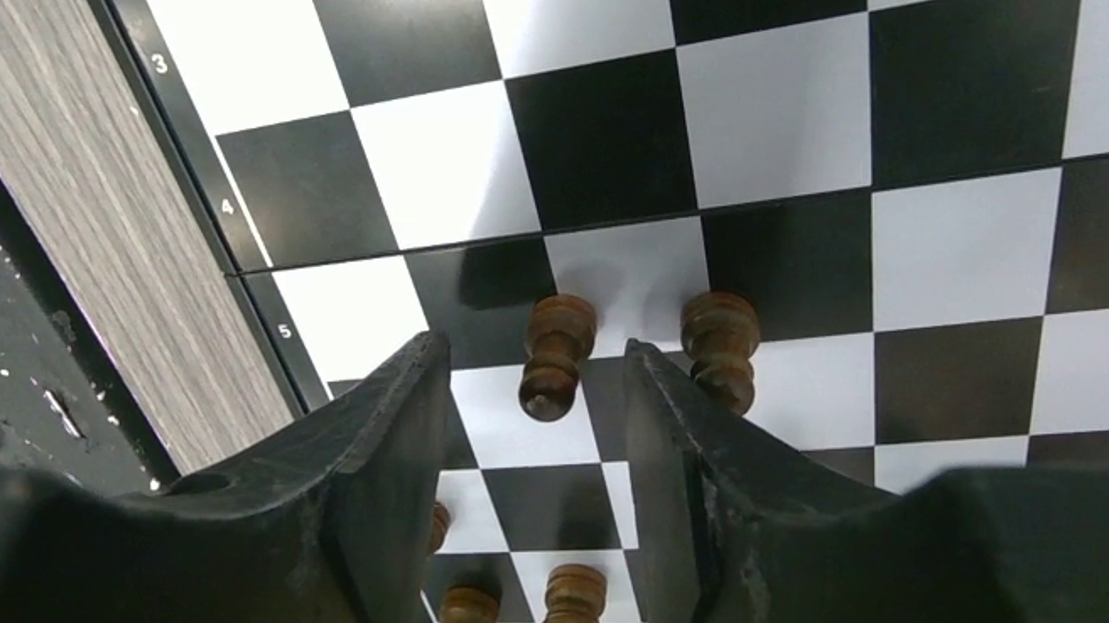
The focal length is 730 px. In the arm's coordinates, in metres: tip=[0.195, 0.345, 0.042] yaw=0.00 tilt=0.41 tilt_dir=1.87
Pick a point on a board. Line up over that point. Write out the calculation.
Board: pixel (853, 92)
Going straight down, the gripper lands at: (530, 353)
Error right in the image ≈ 0.056 m
Error up in the image ≈ 0.053 m
Image right, in the arm's axes = (cos(yaw), sin(yaw)) = (cos(0.00), sin(0.00)) = (1.000, 0.000)
Image up, in the arm's axes = (-sin(yaw), cos(yaw)) = (0.000, 1.000)
Move = error right × image right + error up × image up = 0.056 × (1.000, 0.000) + 0.053 × (0.000, 1.000) = (0.056, 0.053) m
Goal = tip + move = (0.195, 0.345) + (0.056, 0.053) = (0.251, 0.398) m
Length of the move = √(0.056² + 0.053²) = 0.077 m
Lined up before the move (within 0.02 m)? 0.077 ≥ 0.02, so no
